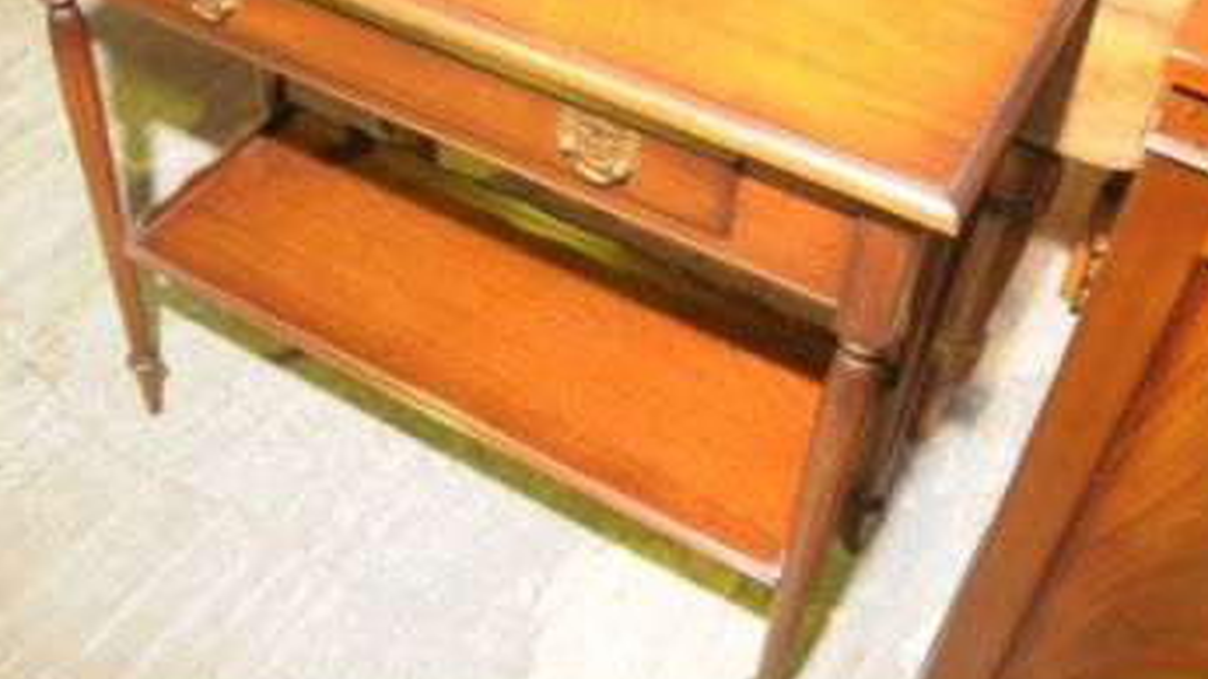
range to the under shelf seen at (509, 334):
1.94 m
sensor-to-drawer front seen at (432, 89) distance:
1.57 m
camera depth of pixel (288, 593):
1.98 m
